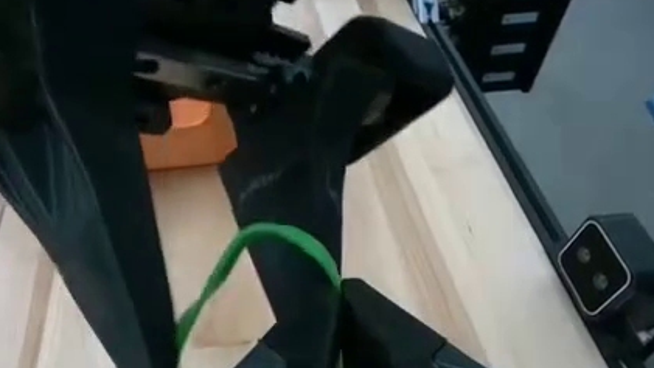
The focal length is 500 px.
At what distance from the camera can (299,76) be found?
14.2cm

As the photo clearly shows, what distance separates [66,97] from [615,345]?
31.1 centimetres

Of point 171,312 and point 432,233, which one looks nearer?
point 171,312

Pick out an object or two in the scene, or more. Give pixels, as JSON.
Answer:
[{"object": "green rubber band", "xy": [255, 263]}]

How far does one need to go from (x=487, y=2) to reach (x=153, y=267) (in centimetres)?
63.0

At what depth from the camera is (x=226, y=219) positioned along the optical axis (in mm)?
343

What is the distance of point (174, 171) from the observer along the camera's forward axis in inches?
14.54

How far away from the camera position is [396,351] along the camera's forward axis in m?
0.071

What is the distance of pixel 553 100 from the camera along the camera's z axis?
1778 mm

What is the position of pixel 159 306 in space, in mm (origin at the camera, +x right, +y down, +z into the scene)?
(-31, 23, 90)

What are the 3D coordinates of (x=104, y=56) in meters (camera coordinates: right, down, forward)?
(-0.042, -0.024, 0.094)

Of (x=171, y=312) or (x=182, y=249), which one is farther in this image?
(x=182, y=249)

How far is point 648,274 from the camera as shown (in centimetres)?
26.5

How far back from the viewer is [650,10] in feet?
7.349

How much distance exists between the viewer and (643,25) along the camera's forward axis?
2152 mm

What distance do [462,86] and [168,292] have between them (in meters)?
0.404

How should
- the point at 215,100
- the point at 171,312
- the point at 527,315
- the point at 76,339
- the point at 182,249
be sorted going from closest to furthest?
the point at 171,312
the point at 215,100
the point at 76,339
the point at 527,315
the point at 182,249
